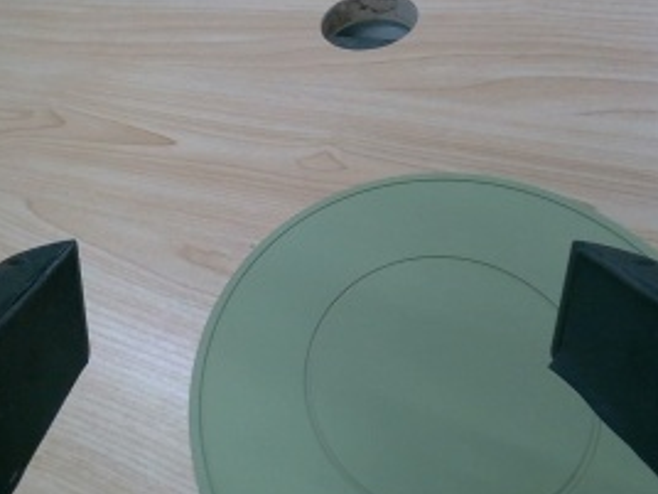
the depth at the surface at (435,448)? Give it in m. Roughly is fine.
It's roughly 0.16 meters from the lens.
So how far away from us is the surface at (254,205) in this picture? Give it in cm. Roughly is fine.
22 centimeters or so.
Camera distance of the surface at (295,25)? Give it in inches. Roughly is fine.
The camera is 11 inches from the surface at (295,25).
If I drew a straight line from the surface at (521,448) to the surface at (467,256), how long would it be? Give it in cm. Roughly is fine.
Estimated: 6 centimeters.
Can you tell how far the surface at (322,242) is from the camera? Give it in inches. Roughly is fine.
8 inches or so.
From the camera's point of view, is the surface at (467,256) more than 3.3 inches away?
yes
